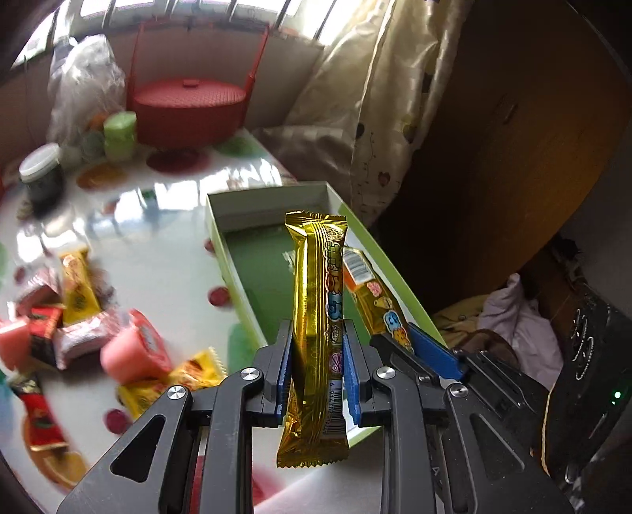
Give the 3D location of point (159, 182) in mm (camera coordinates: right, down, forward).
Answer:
(-194, -104, 247)

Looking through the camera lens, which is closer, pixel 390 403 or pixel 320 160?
pixel 390 403

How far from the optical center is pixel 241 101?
32.8 cm

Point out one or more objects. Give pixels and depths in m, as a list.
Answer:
- red lidded basket (190, 107): 0.259 m
- patterned table (158, 222): 0.214 m
- open green-and-white box (221, 253): 0.185 m
- long gold snack bar (316, 285): 0.111 m
- curtain (387, 119): 0.511 m

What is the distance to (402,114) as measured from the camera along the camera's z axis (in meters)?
0.495

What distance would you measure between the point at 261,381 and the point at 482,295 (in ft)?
3.154

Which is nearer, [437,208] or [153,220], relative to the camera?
[153,220]

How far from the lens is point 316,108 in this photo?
0.580 metres

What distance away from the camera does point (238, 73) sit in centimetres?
43.2

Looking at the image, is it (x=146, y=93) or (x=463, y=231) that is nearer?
(x=146, y=93)

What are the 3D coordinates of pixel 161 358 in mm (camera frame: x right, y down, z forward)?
(-99, 61, 126)

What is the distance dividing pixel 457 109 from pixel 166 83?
0.759 metres

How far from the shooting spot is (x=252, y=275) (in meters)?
0.216

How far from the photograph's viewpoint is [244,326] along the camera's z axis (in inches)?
6.97

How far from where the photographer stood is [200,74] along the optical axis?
0.371m

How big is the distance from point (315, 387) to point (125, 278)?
18.5 cm

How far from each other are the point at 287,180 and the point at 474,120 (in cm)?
69.1

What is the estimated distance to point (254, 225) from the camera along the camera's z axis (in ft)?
0.831
